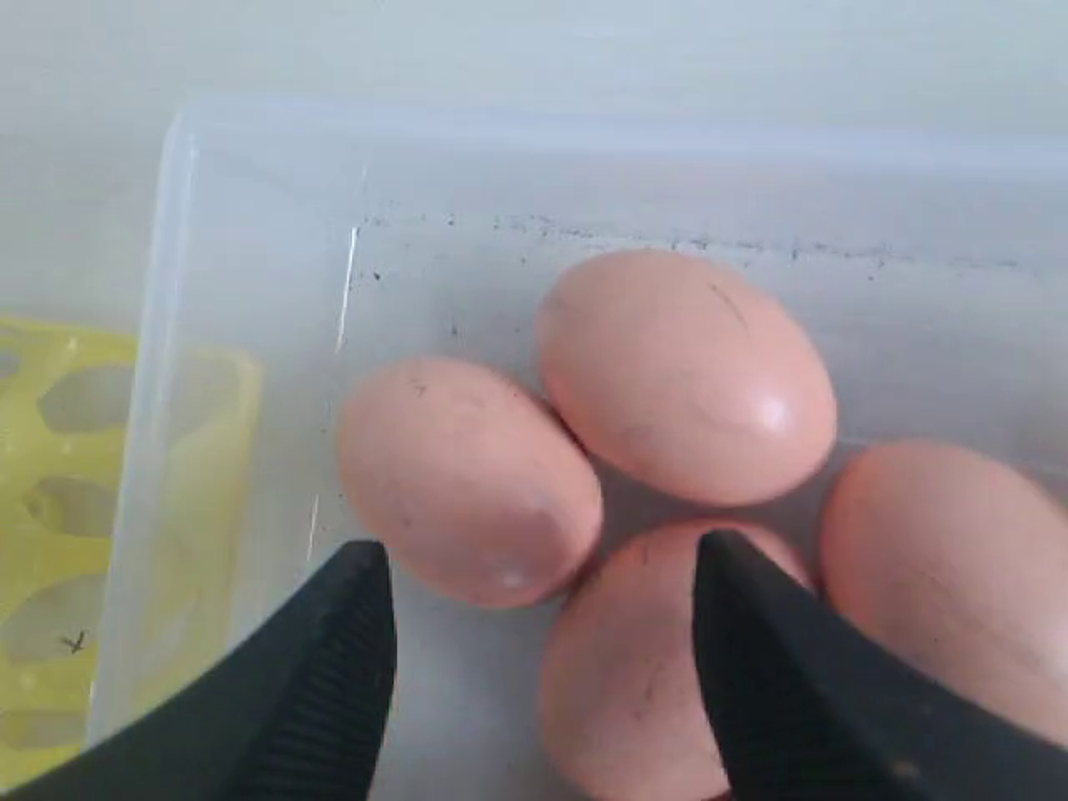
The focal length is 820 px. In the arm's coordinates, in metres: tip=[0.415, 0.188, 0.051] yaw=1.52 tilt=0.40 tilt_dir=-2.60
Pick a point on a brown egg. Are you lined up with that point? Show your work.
Brown egg: at (461, 471)
Spot straight below the gripper: (575, 547)
Error right in the picture ≈ -0.021 m
Error up in the picture ≈ 0.014 m
Picture right, in the arm's axes = (cos(yaw), sin(yaw)) = (cos(1.52), sin(1.52)) = (0.051, 0.999)
Picture up, in the arm's axes = (-sin(yaw), cos(yaw)) = (-0.999, 0.051)
Move = error right · picture right + error up · picture up = -0.021 · (0.051, 0.999) + 0.014 · (-0.999, 0.051) = (-0.015, -0.020) m
New position = tip + move = (0.415, 0.188) + (-0.015, -0.020) = (0.400, 0.168) m
Length of the move = √((-0.015)² + (-0.020)²) = 0.025 m
Lined up (within 0.02 m)? 0.025 ≥ 0.02, so no
